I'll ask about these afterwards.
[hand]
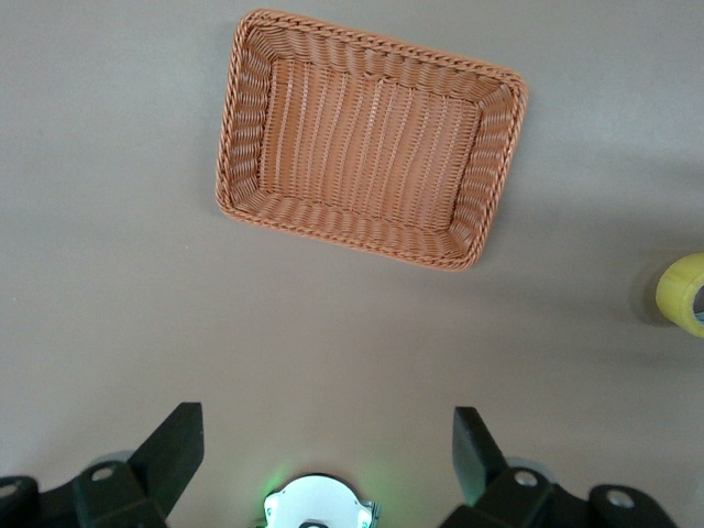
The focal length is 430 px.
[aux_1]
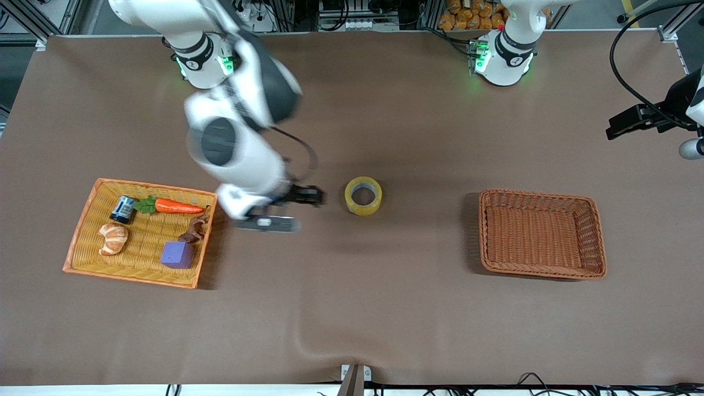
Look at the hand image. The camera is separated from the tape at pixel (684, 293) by 56.1 cm.
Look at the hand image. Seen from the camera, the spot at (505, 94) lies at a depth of 49.4 cm.
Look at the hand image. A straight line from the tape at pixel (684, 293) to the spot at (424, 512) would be 53.3 cm long.
